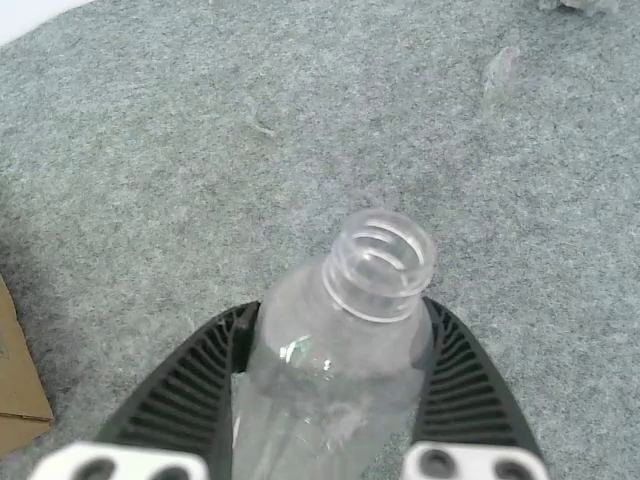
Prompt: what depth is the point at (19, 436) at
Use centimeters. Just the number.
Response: 22.6

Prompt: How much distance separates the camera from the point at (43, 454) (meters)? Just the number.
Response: 0.236

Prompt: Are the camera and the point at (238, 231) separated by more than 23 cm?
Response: Yes.

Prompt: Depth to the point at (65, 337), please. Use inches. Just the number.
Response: 10.4

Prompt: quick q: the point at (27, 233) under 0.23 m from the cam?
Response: No.

